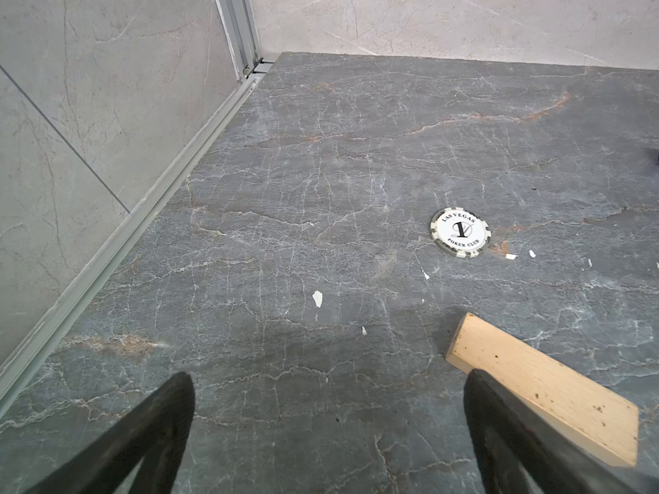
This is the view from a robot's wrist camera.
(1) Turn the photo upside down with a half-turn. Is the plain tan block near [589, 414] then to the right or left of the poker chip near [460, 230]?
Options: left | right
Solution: left
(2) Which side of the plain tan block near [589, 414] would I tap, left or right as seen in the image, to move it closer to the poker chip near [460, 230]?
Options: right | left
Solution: right
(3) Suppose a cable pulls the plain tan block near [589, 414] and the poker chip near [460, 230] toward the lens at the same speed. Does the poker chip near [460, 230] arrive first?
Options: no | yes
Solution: no
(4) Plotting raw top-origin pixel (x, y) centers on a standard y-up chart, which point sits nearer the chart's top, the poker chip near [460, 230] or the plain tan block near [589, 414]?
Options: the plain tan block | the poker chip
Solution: the plain tan block
